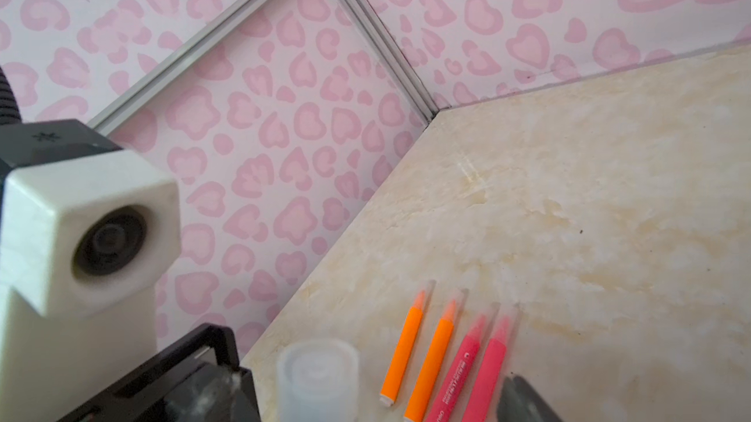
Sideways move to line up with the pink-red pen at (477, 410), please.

Something like 9.3 cm to the right.

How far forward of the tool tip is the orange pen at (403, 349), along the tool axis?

22.4 cm in the pointing direction.

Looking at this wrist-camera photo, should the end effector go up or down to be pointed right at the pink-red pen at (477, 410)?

Go down.

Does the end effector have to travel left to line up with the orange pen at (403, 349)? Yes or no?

No.

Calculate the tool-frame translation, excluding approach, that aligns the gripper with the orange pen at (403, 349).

Move the gripper 4.5 cm to the right and 24.2 cm down.

